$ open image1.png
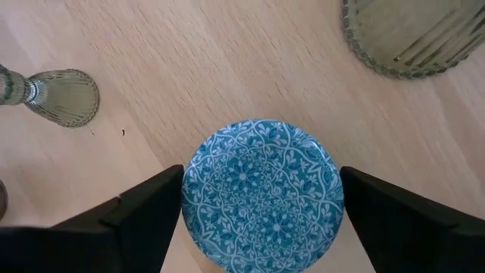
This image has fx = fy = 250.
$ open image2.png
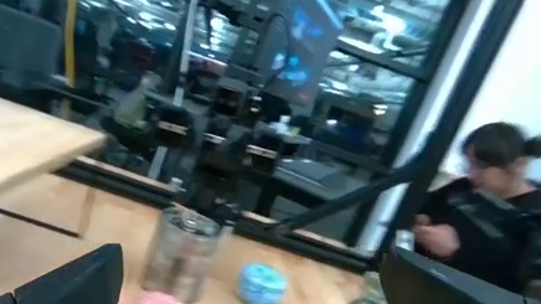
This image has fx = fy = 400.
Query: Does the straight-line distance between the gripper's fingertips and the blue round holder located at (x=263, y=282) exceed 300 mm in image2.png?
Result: yes
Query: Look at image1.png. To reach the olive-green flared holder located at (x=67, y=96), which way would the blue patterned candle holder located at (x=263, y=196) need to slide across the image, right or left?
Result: left
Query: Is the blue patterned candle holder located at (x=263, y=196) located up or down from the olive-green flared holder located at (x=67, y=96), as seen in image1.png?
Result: down
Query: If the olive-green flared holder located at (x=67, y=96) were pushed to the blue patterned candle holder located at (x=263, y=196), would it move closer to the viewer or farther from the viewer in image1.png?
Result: closer
